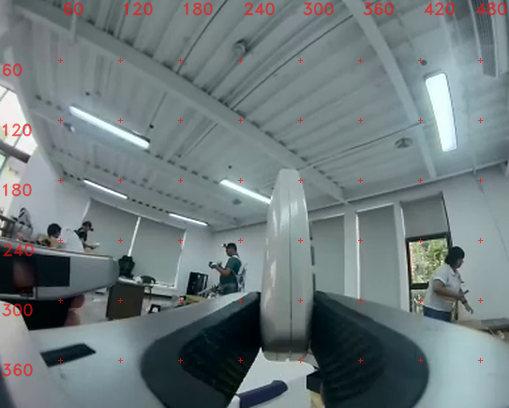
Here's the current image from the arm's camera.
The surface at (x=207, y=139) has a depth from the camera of 311cm.
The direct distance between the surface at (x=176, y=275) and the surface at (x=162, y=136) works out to 520cm.
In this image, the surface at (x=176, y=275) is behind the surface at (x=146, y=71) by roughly 491cm.
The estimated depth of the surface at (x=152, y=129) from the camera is 305cm.
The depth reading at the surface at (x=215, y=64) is 186cm.
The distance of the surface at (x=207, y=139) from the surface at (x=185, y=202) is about 353cm.
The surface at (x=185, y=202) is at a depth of 621cm.
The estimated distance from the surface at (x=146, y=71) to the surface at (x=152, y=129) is 133cm.
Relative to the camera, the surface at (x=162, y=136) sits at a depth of 320cm.
